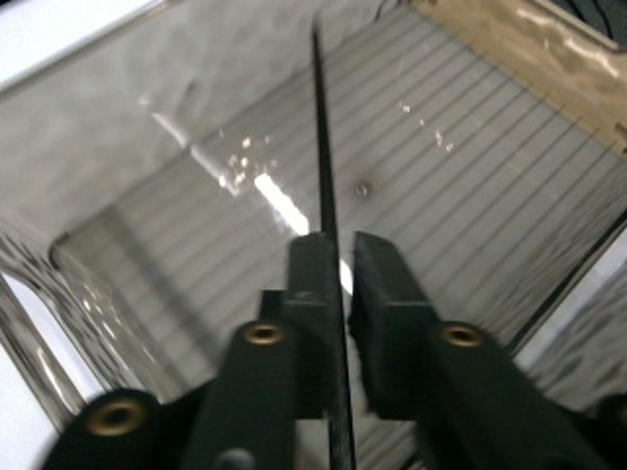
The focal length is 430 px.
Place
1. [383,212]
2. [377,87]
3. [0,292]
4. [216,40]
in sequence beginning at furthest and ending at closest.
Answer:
[377,87]
[383,212]
[216,40]
[0,292]

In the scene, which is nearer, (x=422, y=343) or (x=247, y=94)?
(x=422, y=343)

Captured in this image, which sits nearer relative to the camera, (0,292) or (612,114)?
(0,292)

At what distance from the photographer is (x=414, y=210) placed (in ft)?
0.65

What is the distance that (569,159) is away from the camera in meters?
0.21

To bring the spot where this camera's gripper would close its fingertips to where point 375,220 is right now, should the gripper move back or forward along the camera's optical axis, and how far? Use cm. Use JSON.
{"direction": "forward", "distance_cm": 8.4}

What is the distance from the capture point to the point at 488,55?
24.0 cm

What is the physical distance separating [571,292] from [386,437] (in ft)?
0.33

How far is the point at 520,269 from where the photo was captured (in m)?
0.19

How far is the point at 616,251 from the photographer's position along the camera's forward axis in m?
0.19

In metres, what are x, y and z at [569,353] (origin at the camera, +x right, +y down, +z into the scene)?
(0.103, 0.048, 0.175)

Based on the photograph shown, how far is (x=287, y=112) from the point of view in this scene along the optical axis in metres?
0.22

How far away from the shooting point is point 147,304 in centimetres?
17.9

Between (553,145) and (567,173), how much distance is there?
0.054 ft

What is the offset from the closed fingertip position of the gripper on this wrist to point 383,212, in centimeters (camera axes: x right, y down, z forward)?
(2.8, -1.7, 8.6)

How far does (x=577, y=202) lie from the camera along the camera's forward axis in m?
0.20

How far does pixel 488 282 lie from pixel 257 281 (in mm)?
99

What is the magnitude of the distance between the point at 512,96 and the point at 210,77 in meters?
0.16

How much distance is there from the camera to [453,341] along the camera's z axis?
0.221 ft

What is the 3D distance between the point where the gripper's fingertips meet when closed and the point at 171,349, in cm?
9.4

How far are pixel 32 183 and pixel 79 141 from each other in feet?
0.08

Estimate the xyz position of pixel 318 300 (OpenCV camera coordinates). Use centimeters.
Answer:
(0.1, 1.2, 7.5)

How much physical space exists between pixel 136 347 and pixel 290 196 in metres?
0.09

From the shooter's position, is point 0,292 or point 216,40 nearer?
point 0,292

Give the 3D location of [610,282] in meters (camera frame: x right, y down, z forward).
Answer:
(0.128, 0.021, 0.188)

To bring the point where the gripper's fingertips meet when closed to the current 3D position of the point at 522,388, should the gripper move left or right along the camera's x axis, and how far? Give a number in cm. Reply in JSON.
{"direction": "right", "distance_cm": 2.4}

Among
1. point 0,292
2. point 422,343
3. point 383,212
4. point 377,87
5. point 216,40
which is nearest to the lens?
point 422,343
